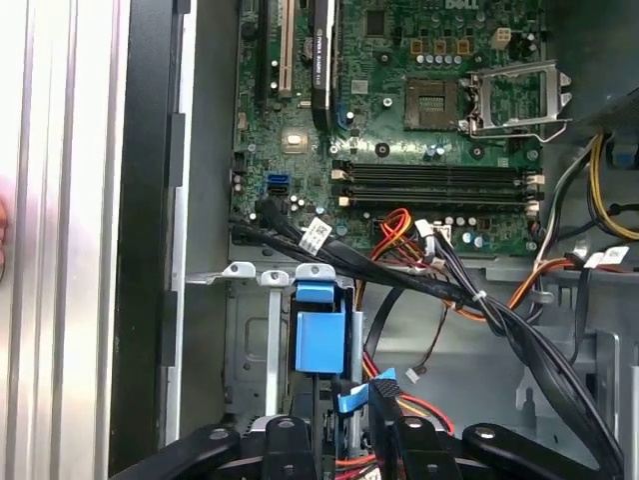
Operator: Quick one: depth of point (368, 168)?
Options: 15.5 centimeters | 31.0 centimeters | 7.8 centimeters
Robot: 31.0 centimeters
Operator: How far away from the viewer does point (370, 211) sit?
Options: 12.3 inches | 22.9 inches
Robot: 12.3 inches
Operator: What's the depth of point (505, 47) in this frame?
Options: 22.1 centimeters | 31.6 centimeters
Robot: 31.6 centimeters
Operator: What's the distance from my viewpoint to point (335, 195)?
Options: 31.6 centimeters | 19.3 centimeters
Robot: 31.6 centimeters
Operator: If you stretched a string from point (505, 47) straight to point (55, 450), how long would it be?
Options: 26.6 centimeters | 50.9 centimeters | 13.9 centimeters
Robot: 50.9 centimeters
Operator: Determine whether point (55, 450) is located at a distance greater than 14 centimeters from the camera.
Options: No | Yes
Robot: Yes
